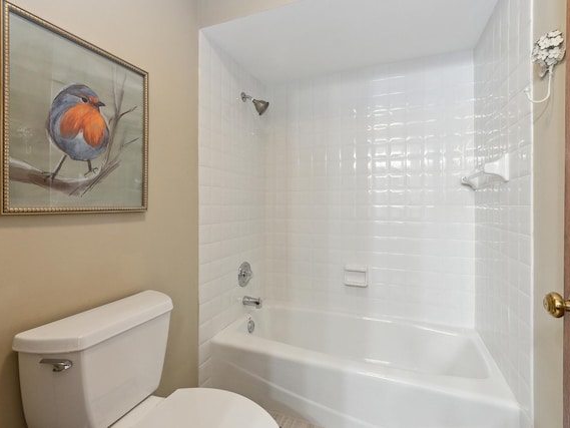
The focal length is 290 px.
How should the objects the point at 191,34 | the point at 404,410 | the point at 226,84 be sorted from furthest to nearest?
the point at 226,84
the point at 191,34
the point at 404,410

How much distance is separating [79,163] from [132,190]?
224mm

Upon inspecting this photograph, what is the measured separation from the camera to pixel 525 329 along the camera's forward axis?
1.06 meters

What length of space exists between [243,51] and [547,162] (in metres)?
1.60

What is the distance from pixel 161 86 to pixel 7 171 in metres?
0.73

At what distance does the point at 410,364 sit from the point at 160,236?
5.55 ft

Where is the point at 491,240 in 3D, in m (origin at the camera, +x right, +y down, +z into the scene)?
(1.03, 0.13, 1.44)

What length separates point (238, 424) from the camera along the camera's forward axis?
939 millimetres

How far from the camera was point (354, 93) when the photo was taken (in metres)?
2.02

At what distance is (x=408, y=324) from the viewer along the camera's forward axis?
1.86m

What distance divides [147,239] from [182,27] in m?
1.06

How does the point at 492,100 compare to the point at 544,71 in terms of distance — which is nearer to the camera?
the point at 544,71

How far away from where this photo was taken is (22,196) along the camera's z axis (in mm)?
820

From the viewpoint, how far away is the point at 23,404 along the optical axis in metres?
0.83

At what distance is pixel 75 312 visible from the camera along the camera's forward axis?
96 cm

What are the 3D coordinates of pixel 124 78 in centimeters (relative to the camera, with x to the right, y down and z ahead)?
(-63, -53, 112)

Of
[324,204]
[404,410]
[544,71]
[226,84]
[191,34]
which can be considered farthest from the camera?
[324,204]

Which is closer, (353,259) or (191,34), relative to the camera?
(191,34)

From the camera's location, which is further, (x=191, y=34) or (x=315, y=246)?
(x=315, y=246)

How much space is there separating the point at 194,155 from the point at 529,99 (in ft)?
4.66

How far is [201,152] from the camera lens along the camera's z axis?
157 cm

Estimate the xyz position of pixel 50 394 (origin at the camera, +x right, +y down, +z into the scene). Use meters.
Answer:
(-0.66, 0.51, 0.81)

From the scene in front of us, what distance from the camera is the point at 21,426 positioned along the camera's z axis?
85 centimetres
